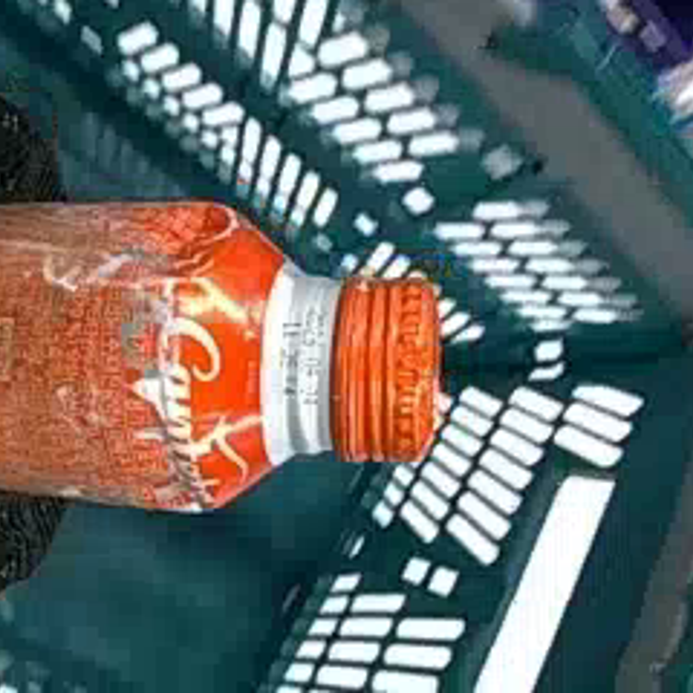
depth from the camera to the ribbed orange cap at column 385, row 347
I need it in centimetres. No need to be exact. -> 13 centimetres
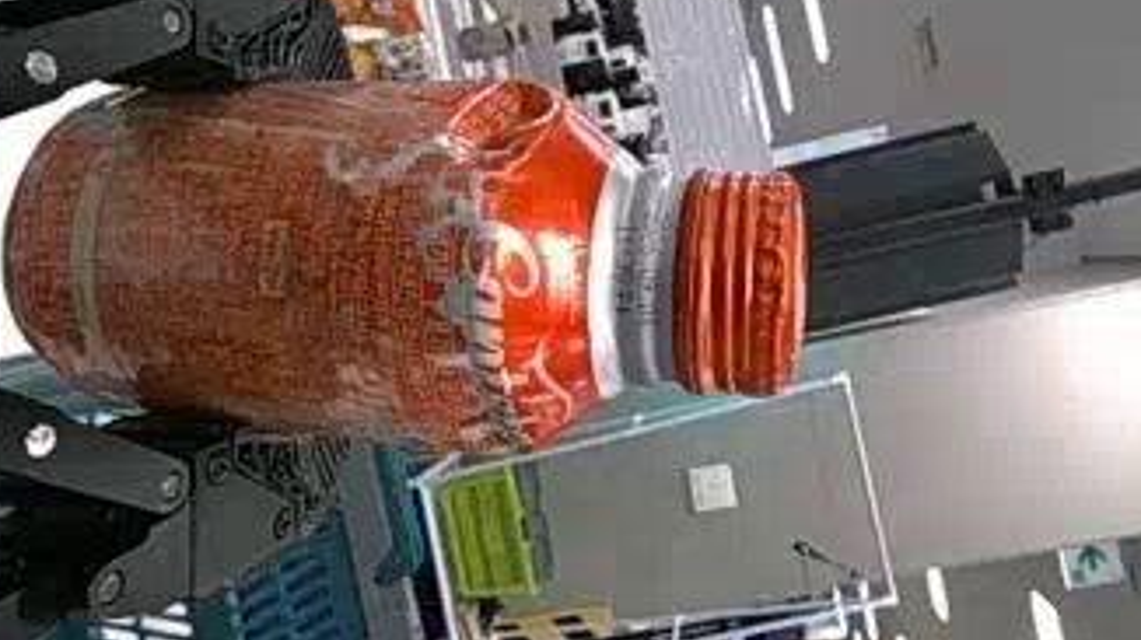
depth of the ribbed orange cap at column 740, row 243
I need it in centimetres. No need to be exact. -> 13 centimetres
